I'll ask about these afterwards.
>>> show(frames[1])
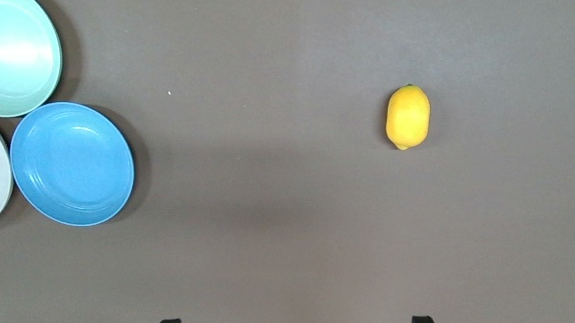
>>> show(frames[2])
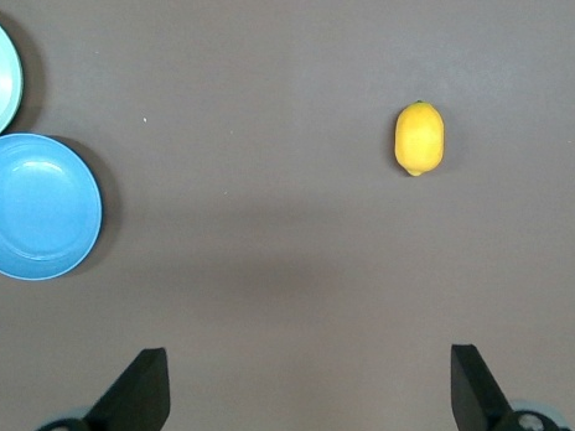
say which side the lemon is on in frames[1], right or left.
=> right
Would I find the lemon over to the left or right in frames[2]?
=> right
